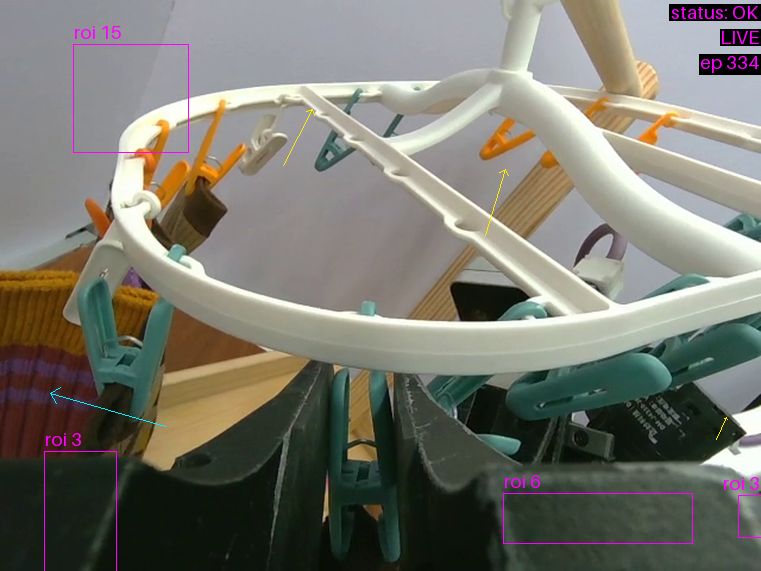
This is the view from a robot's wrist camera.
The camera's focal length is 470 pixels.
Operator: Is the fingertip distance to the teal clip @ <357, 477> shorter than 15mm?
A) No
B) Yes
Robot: A)
